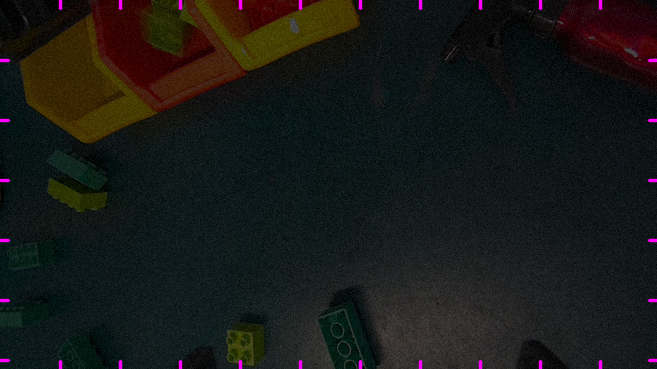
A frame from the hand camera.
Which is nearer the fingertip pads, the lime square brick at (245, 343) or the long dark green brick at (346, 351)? closer: the long dark green brick
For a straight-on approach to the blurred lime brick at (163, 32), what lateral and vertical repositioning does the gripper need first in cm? Roughly 19.7 cm left and 6.1 cm up.
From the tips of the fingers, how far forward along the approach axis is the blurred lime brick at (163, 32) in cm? 31.0 cm forward.
